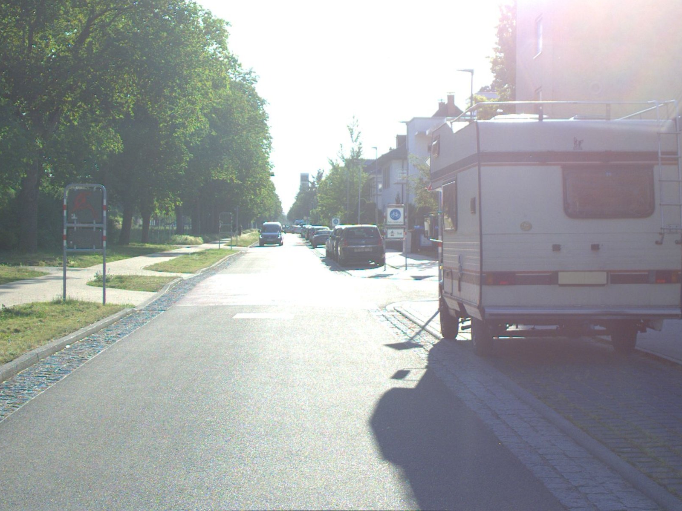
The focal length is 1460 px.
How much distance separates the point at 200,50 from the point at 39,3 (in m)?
7.80

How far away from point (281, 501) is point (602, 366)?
8134 mm

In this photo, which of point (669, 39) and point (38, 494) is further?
point (669, 39)

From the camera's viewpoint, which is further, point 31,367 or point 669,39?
point 669,39

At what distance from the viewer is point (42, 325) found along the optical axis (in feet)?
68.5

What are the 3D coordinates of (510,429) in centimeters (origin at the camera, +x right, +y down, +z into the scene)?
(132, 135, 1138)

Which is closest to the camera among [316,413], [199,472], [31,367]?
[199,472]

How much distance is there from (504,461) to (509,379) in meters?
4.90

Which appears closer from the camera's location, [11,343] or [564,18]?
[11,343]

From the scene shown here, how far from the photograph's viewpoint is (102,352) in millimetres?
17417

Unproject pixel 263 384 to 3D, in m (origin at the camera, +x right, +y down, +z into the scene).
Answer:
(-0.73, 1.21, 13.73)

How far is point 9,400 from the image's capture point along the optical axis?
41.7 ft

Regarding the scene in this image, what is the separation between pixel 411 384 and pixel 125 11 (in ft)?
122

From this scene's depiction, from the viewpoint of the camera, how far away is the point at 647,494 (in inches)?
339

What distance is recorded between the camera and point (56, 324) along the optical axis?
848 inches

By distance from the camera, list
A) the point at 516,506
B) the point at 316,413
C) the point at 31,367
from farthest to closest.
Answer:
the point at 31,367 → the point at 316,413 → the point at 516,506

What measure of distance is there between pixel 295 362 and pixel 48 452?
6288mm

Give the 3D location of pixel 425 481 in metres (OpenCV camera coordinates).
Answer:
(0.51, 1.36, 8.87)

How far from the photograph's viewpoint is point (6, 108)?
39.3 m

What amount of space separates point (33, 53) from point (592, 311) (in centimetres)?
3168

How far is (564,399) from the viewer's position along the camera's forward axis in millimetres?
13083

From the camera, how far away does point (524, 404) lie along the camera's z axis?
1295 centimetres

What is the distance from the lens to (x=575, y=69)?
52435 mm
